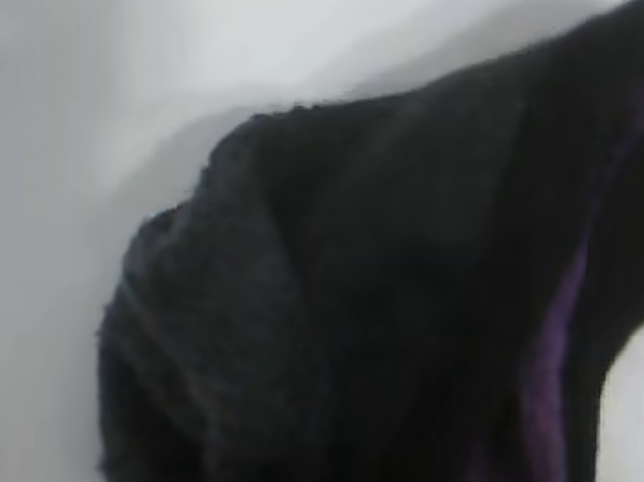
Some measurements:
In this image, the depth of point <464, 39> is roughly 0.121 m.
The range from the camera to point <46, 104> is 0.121 m.
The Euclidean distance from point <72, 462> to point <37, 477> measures 0.005 m.
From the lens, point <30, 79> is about 0.121 m away.
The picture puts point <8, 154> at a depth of 0.121 m.
